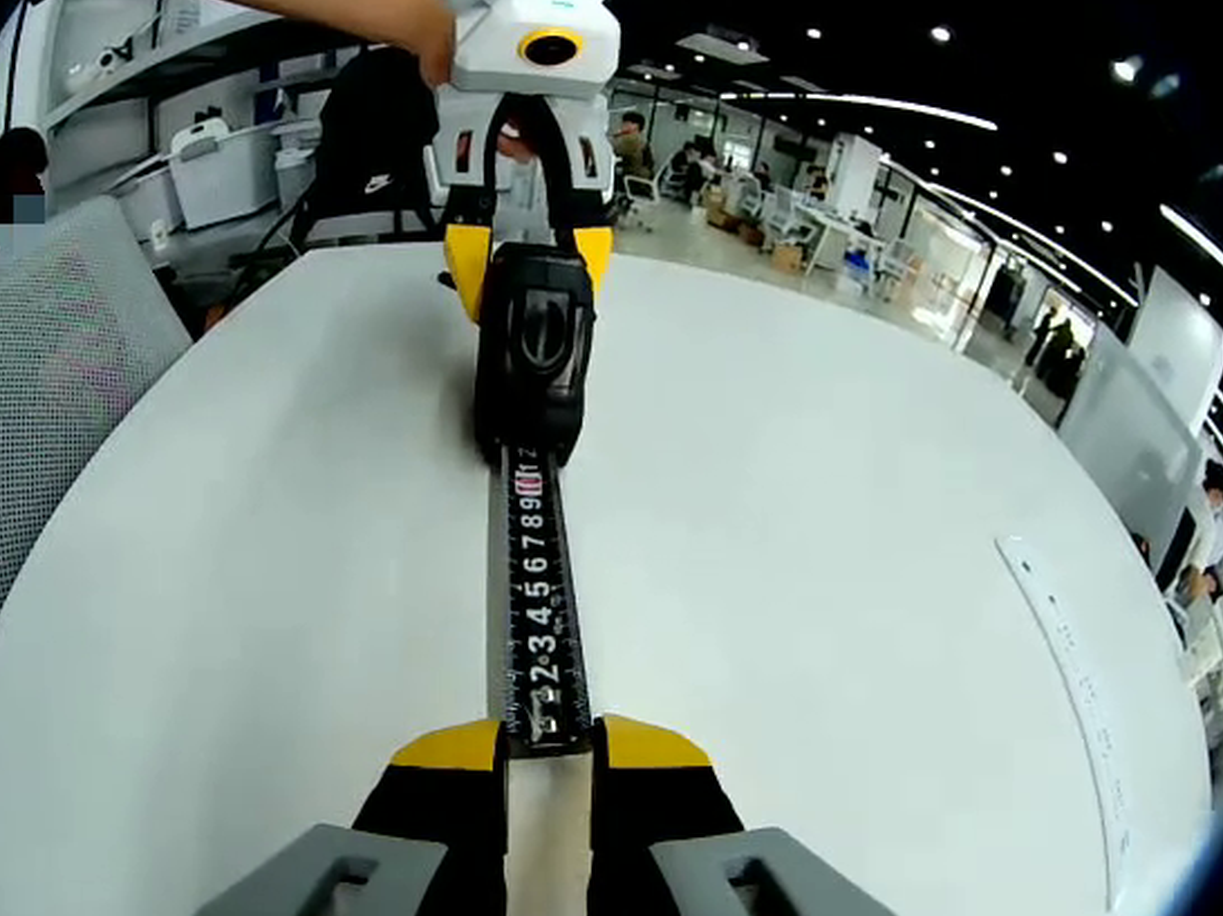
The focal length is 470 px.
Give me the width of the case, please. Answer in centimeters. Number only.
4.5
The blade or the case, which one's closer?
blade
